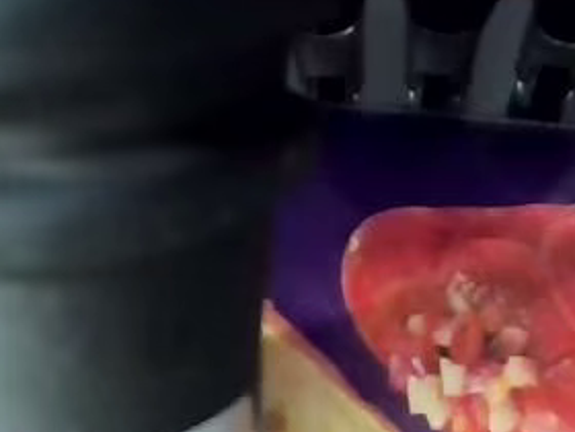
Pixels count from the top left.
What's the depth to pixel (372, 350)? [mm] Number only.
79
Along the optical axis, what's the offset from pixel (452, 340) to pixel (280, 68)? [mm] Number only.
-23
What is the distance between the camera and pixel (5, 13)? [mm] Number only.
46
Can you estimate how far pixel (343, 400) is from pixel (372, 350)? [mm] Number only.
8
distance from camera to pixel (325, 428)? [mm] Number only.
79
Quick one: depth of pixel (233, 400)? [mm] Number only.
62
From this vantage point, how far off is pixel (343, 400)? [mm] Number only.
79
